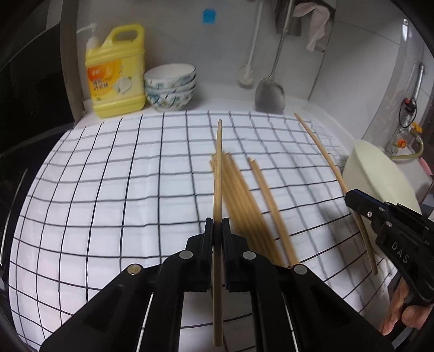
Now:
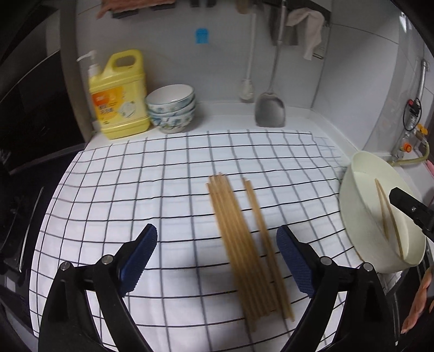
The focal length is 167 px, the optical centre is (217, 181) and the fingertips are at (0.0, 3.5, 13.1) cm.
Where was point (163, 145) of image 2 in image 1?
[160, 122]
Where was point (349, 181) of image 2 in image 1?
[355, 165]
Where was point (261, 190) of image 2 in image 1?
[267, 170]
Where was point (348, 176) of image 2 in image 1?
[353, 160]
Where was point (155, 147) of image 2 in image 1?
[151, 124]
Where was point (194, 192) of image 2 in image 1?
[196, 170]
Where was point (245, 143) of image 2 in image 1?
[247, 125]
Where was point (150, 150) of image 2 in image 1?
[146, 126]
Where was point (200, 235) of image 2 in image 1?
[204, 216]
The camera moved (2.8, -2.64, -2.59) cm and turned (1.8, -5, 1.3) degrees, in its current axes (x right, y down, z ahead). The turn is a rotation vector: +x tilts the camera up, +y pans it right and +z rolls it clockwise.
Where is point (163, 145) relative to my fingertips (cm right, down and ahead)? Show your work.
Same point in image 1: (160, 122)
Lens distortion: too large to triangulate
Estimated depth ≈ 33.8 cm
Right of the camera ≈ -11.4 cm
Down from the camera ≈ -7.7 cm
From the fingertips = (right, down, depth) - fingertips = (-11.4, -7.7, 33.8) - (0.0, 3.5, 13.1) = (-11.4, -11.2, 20.7) cm
Between the fingers? no
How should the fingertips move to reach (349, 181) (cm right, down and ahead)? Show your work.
Same point in image 1: (355, 165)
Lens distortion: too large to triangulate
Estimated depth ≈ 22.3 cm
Right of the camera ≈ 23.2 cm
Down from the camera ≈ 0.0 cm
From the fingertips = (right, down, depth) - fingertips = (23.2, 0.0, 22.3) - (0.0, 3.5, 13.1) = (23.2, -3.5, 9.2) cm
Between the fingers? no
